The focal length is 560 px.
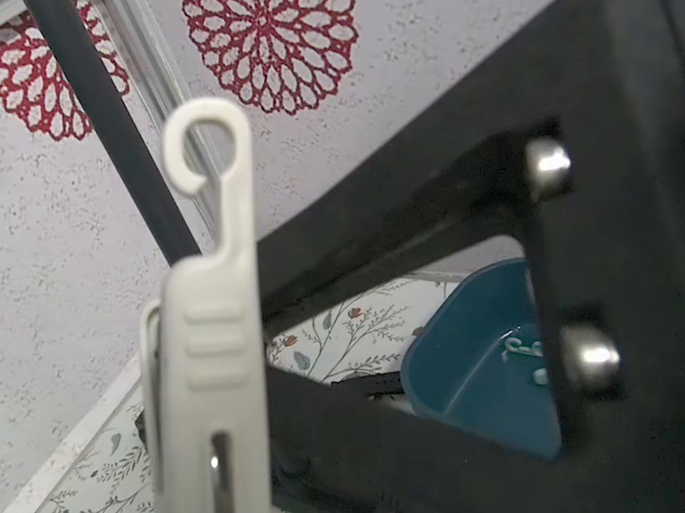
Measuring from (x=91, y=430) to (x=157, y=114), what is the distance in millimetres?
369

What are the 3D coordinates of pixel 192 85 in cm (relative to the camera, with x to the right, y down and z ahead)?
(-19.2, -20.1, 67.9)

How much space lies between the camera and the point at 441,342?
1.648ft

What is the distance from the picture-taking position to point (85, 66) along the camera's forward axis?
27.5 centimetres

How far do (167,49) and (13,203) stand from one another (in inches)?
10.37

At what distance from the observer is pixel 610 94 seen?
70 mm

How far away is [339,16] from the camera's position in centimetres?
55.1

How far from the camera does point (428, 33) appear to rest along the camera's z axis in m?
0.529

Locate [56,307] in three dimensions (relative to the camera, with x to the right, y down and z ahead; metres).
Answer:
(-0.317, 0.054, 0.571)

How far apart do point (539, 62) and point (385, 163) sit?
0.076 ft

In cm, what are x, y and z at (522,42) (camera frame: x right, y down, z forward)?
(2.1, -2.5, 7.7)

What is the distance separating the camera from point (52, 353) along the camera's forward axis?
567 millimetres

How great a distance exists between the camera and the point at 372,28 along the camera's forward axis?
545 mm

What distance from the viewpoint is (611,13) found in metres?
0.069

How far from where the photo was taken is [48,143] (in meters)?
0.559
